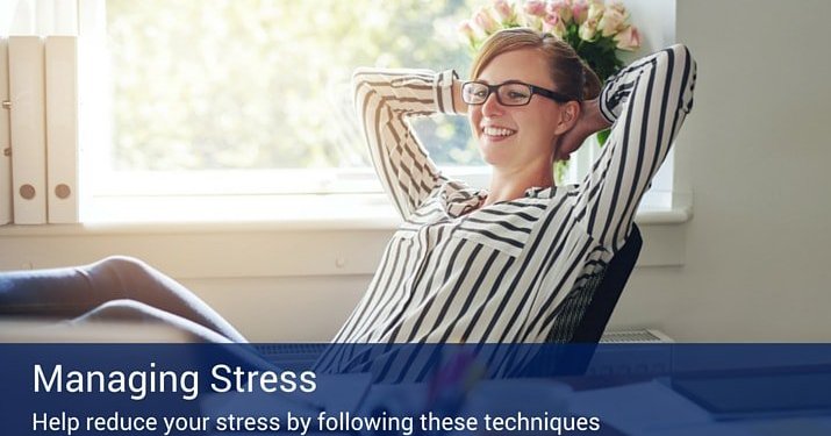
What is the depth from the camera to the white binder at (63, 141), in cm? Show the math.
Edges: (60, 35), (64, 224)
Real span parallel to the image plane ≈ 33.8 cm
Span in the image = √((64 - 60)² + (224 - 35)²) = 189 px
Focal length ≈ 2070 px
Depth = focal length × real span / span in the image = 2070 × 33.8 / 189 = 370.2 cm
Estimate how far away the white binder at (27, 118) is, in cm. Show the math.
Edges: (26, 35), (29, 224)
Real span parallel to the image plane ≈ 33.8 cm
Span in the image = √((29 - 26)² + (224 - 35)²) = 189 px
Depth = focal length × real span / span in the image = 2070 × 33.8 / 189 = 370.2 cm
